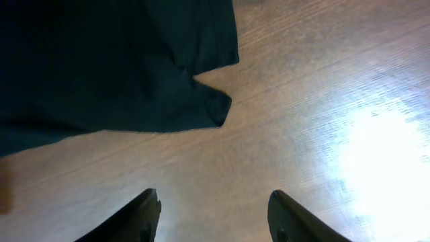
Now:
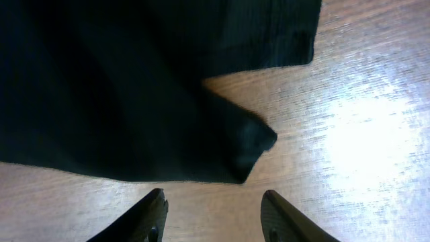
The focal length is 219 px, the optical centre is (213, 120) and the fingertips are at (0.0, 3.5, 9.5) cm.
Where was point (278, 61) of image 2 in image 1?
[224, 63]
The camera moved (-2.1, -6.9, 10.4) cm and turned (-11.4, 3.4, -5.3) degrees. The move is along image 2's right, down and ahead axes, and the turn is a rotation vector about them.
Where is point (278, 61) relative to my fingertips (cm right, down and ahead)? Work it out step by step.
Match in image 1: (224, 63)
Lens distortion: small
With the camera's turn undone = (224, 63) rotated by (11.4, -3.4, 5.3) degrees = (219, 14)
Parallax in x = 219 − 278 = -59 px
Pixels from centre = 219 − 213 = 6 px
Depth = (focal length × move right − pixels from centre × move ahead) / parallax = (219 × (-2.1) − 6 × 10.4) / (-59) = (-459.9 − 62.4) / (-59) = -522.3 / (-59) = 8.9 cm
Right of the camera = (x − centre x) × depth / focal length = (278 − 213) × 8.9 / 219 = 2.6 cm
Down from the camera = (y − centre y) × depth / focal length = (61 − 120) × 8.9 / 219 = -2.4 cm
Offset = (right, down, depth) − fingertips = (2.6, -2.4, 8.9) − (0.0, 3.5, 9.5) = (2.6, -5.9, -0.6) cm
Between the fingers? no
